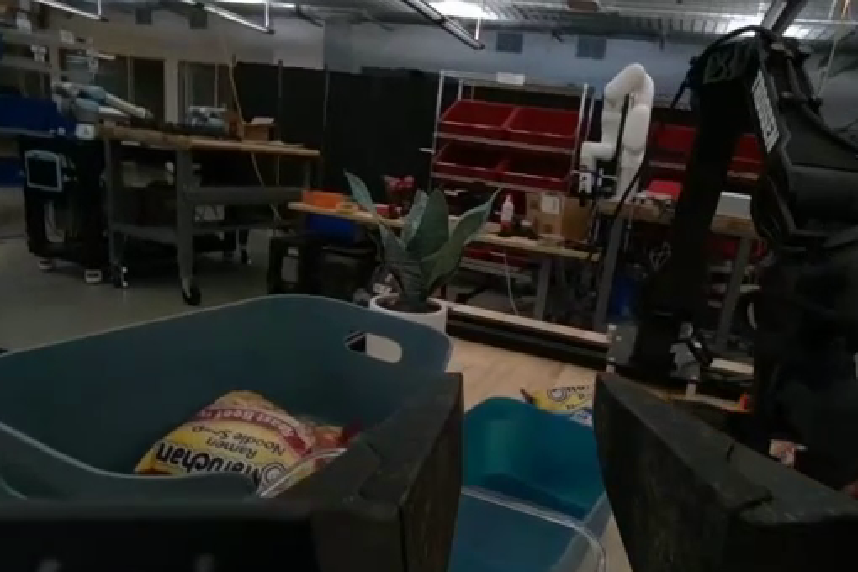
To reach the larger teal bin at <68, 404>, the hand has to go left.
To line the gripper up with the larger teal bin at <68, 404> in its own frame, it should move 27 centimeters to the left and 12 centimeters down.
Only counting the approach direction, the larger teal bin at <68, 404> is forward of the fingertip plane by 20 centimeters.
